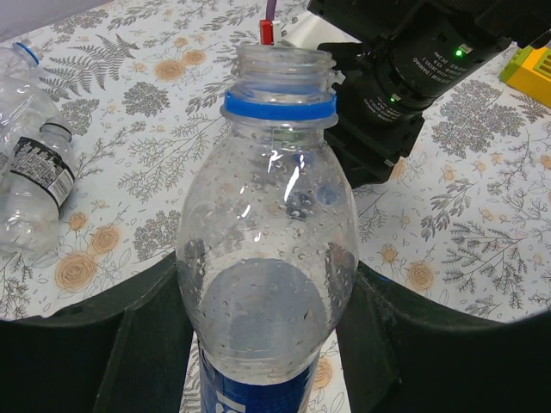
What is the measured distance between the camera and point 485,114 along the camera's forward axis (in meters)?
0.46

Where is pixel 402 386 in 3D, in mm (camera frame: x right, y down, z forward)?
(26, 35, 65)

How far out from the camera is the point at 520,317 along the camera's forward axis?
13.37 inches

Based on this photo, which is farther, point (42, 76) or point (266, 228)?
point (42, 76)

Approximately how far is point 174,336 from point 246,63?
0.264 ft

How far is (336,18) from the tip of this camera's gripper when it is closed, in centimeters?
15.6

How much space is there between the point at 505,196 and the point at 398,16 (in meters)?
0.31

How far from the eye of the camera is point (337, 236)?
92 millimetres

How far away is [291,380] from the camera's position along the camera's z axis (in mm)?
107

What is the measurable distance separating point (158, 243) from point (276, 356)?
0.927 feet

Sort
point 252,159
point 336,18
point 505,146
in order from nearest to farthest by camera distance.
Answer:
point 252,159 < point 336,18 < point 505,146

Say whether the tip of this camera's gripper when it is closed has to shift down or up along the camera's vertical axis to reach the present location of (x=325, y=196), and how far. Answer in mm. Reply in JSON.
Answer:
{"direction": "up", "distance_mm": 21}

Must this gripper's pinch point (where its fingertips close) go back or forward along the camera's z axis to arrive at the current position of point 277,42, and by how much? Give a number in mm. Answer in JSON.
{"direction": "forward", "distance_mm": 127}

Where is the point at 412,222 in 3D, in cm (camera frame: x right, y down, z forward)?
(16.3, 1.4, 38.0)

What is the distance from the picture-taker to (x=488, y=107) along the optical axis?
0.46 m

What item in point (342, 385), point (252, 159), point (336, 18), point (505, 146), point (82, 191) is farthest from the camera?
point (505, 146)

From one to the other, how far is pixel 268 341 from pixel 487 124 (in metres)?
0.49

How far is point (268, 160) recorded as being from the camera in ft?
0.28

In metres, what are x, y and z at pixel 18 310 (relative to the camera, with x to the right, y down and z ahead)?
(-0.238, 0.096, 0.317)

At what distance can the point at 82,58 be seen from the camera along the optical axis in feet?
1.52

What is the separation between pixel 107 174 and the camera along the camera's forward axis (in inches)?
15.16

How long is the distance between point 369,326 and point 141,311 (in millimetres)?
55

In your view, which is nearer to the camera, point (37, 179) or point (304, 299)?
point (304, 299)

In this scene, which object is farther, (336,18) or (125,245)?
(125,245)

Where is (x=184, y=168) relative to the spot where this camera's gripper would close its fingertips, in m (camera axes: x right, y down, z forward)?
(-0.097, -0.066, 0.245)

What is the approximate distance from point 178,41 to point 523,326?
54.1 cm

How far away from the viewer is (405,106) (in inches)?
9.97
